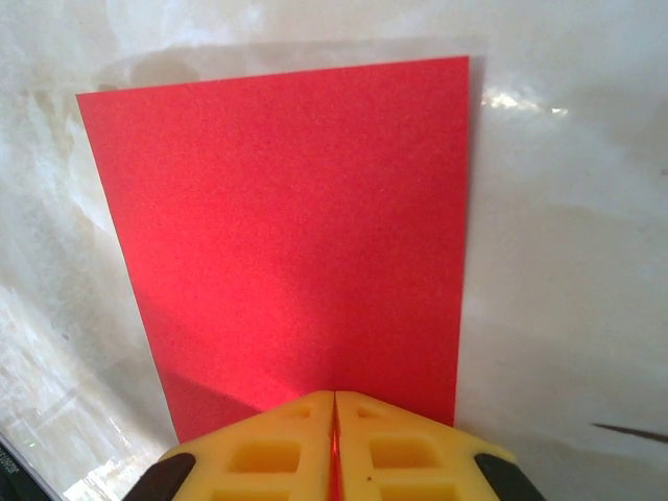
Q1. So how far away from us is the spot at pixel x=378, y=25 in this picture? A rough figure will do. Reply in plain English.
A1. Its depth is about 6cm.

Q2. Checking: how far is the spot at pixel x=282, y=16 from my camera right now? A rough figure will do. Reply in plain English.
A2. About 7cm.

Q3. the camera and the spot at pixel x=312, y=170 less than 10cm apart?
A3. yep

Q4. Depth of the spot at pixel x=217, y=65 from the viewer? A rough figure will do. Reply in plain English.
A4. The camera is 8cm from the spot at pixel x=217, y=65.

Q5. Say the depth of the spot at pixel x=173, y=255. A rough figure will do. Reply in plain English.
A5. 11cm, roughly.

